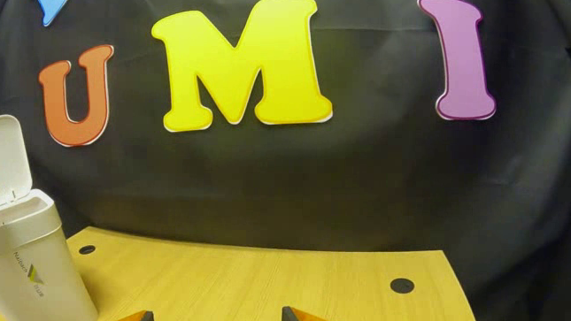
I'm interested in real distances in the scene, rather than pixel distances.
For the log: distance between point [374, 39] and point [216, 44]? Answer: About 30.2 cm
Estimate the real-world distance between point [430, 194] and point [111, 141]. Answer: About 73.5 cm
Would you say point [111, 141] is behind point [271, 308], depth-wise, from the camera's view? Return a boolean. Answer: True
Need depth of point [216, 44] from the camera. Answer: About 50.6 cm
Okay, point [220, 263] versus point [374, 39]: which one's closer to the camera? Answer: Point [374, 39]
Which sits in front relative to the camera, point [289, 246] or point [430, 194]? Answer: Point [430, 194]
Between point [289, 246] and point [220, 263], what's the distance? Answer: About 17.1 cm
